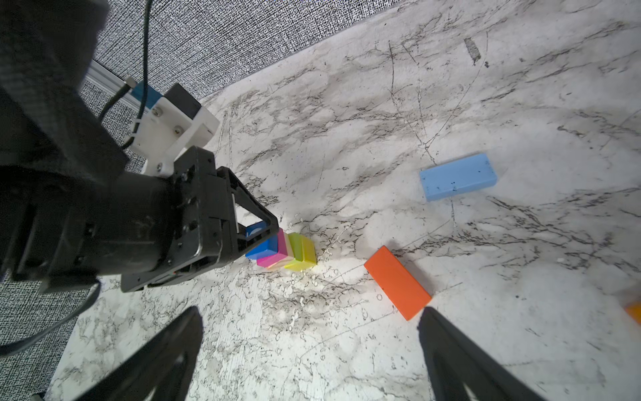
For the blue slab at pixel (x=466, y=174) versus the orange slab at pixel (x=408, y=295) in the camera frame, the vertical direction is up.
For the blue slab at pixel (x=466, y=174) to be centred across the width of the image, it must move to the left.
